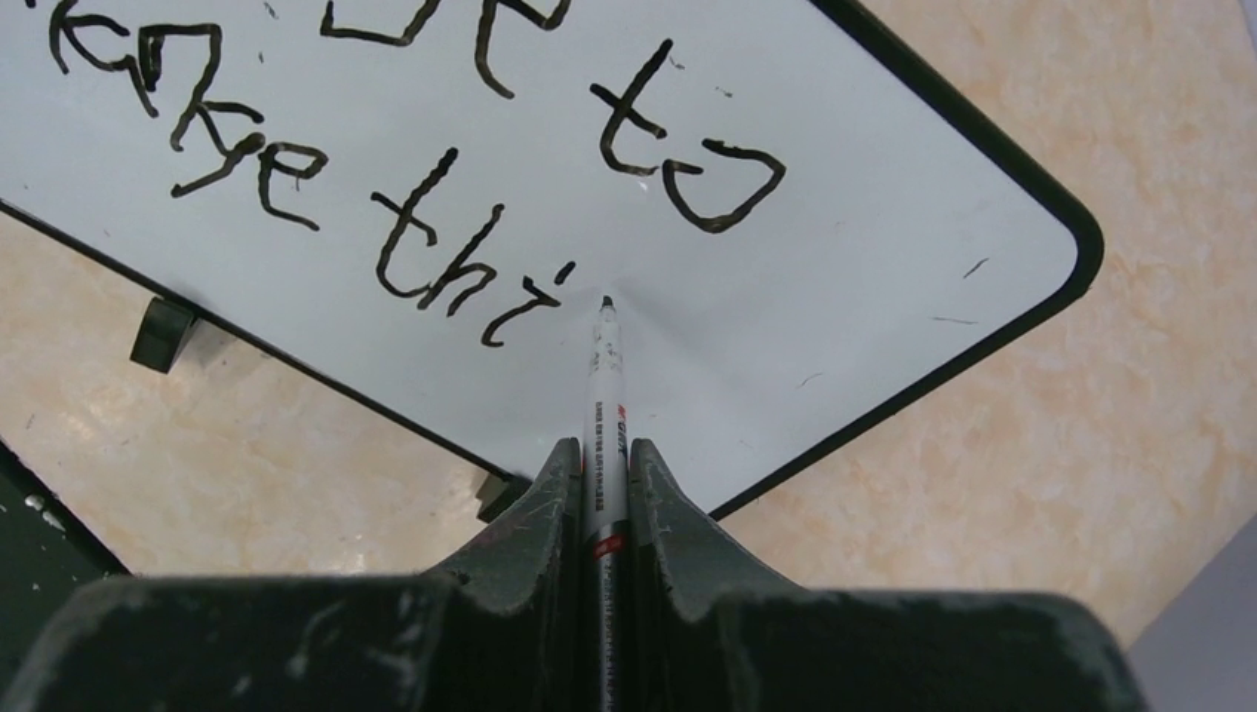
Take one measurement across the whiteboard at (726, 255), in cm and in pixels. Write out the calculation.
Actual span ≈ 32.3 cm
Edge pixels: (92, 255), (1099, 255)
Span in pixels = 1099 - 92 = 1007 px
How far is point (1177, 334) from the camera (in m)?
0.432
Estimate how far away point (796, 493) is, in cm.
35.1
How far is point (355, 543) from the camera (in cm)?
28.3
